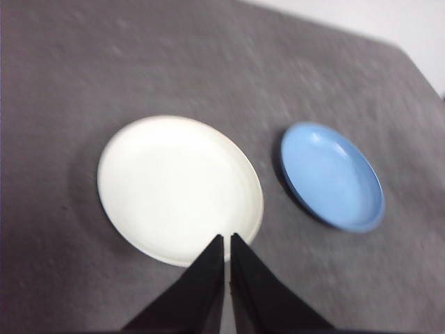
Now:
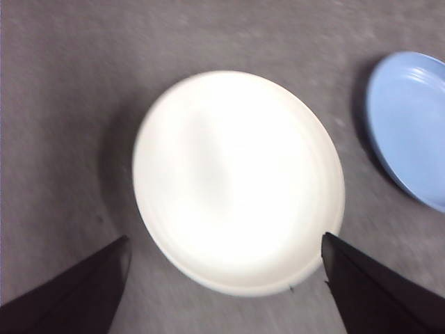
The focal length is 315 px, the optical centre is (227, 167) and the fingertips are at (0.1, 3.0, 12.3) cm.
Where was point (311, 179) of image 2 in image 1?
[239, 196]
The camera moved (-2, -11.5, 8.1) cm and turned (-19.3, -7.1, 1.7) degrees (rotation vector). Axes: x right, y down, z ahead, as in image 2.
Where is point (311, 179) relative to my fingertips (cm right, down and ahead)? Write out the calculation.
Same point in image 1: (239, 196)
Lens distortion: small
With the camera's turn undone = (239, 196) rotated by (19.3, 7.1, -1.7) degrees = (279, 87)
Parallax in y = 87 - 179 = -92 px
Pixels from centre = 87 - 167 = -80 px
Depth = (focal length * move down - pixels from centre * move ahead) / parallax = (315 * (-11.5) - (-80) * 8.1) / (-92) = (-3622.5 - (-648)) / (-92) = -2974.5 / (-92) = 32.3 cm
Right of the camera = (x - centre x) * depth / focal length = (311 - 227) * 32.3 / 315 = 8.6 cm
Down from the camera = (y - centre y) * depth / focal length = (179 - 167) * 32.3 / 315 = 1.2 cm
Offset = (right, down, depth) - fingertips = (8.6, 1.2, 32.3) - (0.1, 3.0, 12.3) = (8.5, -1.8, 20.0) cm
Between the fingers? no
